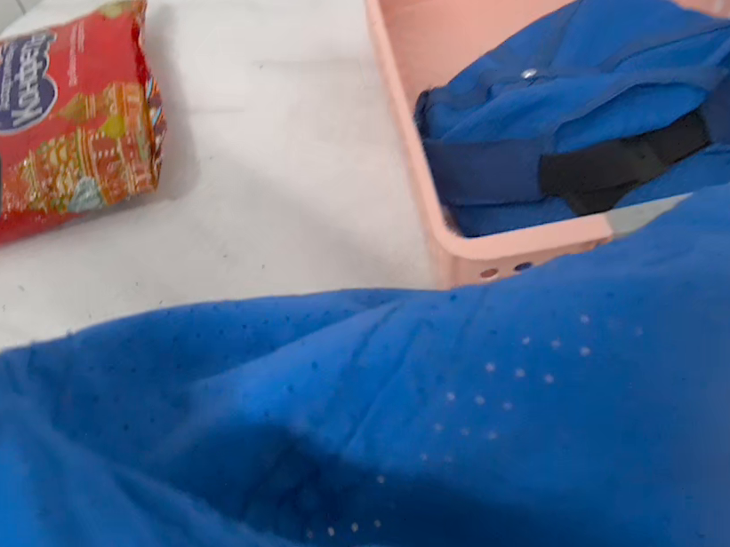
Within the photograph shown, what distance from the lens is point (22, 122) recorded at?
1.364 feet

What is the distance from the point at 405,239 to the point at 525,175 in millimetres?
78

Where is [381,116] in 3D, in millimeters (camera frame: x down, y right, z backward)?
(-100, 6, -437)

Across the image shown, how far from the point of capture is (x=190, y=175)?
0.425 m

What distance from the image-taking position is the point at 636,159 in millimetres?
324

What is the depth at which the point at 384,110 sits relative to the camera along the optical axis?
43.9cm

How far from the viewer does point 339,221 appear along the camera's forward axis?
38.9cm

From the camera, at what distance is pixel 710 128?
13.45 inches

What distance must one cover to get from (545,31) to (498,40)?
0.070 metres

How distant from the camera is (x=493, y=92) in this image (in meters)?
0.361

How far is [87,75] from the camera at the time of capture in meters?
0.438

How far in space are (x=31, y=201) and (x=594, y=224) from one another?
13.66 inches

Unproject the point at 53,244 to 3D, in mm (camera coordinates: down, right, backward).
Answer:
(-20, -227, -403)

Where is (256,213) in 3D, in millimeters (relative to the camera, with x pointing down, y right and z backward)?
(-37, -76, -400)

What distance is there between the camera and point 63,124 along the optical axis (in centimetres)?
41.3
